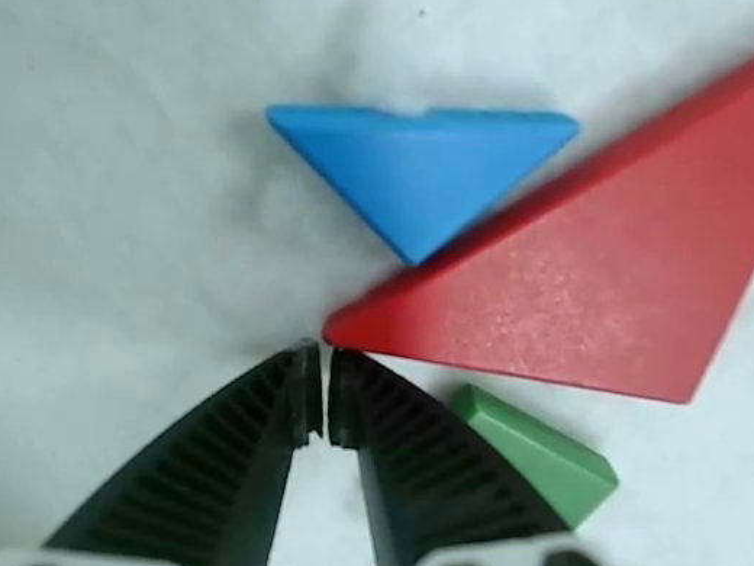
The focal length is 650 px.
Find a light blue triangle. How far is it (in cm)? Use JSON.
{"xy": [421, 160], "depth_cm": 10.0}
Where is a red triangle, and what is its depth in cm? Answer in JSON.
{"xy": [606, 283], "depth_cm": 11.1}
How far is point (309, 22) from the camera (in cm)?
10.2
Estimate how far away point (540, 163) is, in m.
0.103
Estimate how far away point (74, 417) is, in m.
0.128
